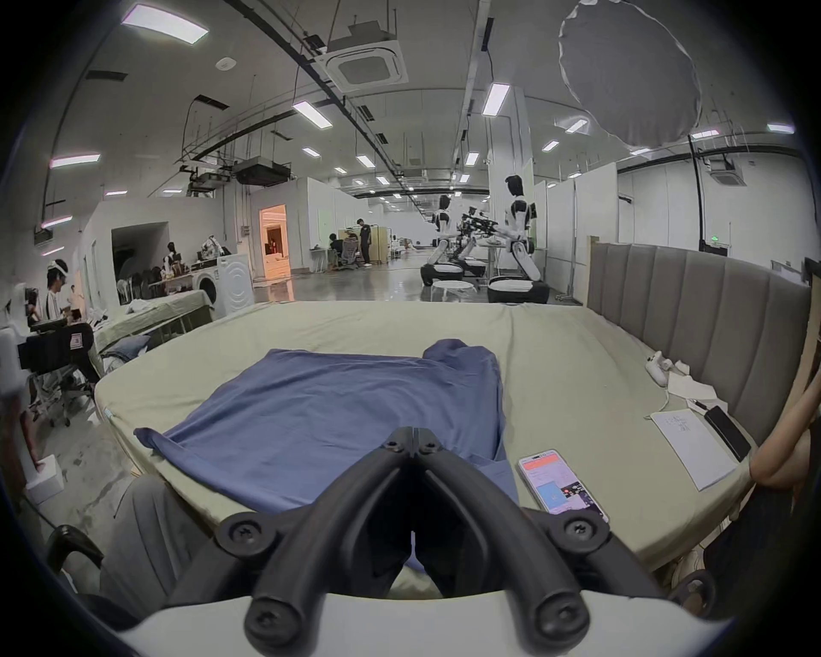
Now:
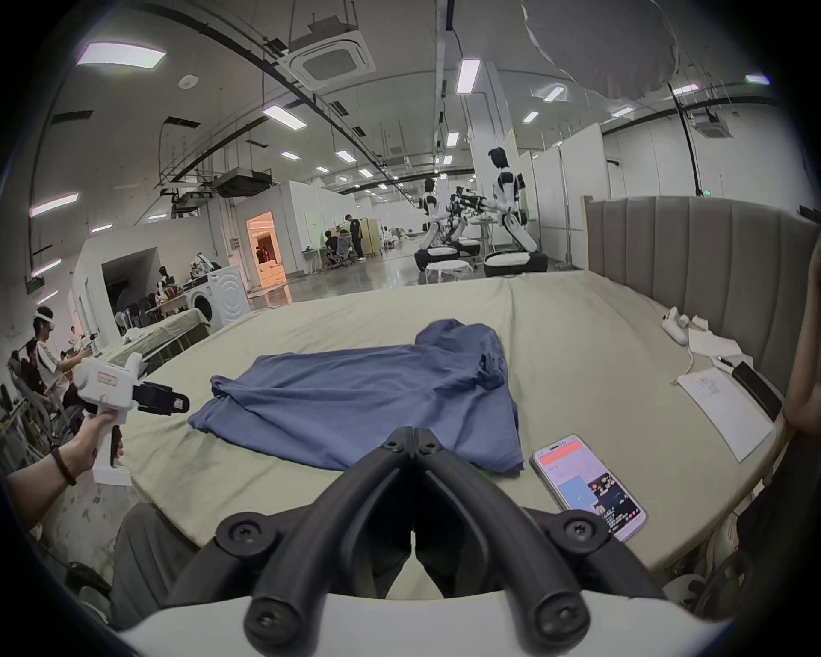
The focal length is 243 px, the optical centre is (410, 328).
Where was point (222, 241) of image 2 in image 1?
[233, 226]
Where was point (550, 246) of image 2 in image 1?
[554, 276]
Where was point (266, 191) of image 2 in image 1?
[283, 184]
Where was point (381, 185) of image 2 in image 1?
[396, 194]
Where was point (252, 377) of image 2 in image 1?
[264, 368]
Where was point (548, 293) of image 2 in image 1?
[545, 325]
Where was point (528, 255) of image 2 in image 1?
[531, 284]
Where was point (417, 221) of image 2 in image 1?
[426, 234]
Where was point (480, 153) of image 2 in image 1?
[497, 178]
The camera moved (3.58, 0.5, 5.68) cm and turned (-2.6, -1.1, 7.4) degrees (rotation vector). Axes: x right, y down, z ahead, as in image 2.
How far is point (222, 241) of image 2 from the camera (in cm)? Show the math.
Same point in image 1: (233, 226)
Lens distortion: too large to triangulate
Depth ≈ 586.2 cm
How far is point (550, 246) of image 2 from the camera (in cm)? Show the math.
Same point in image 1: (554, 276)
Lens distortion: too large to triangulate
Depth ≈ 339.5 cm
